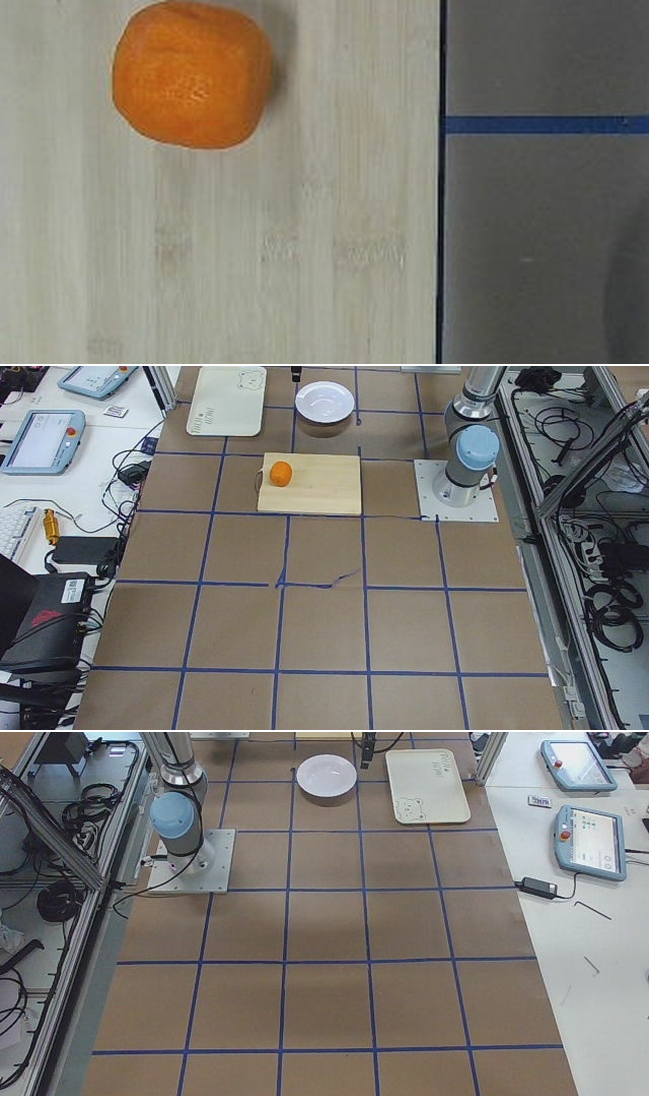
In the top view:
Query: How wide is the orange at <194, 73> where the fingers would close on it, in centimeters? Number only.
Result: 7.6
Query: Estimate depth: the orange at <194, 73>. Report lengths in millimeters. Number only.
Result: 412
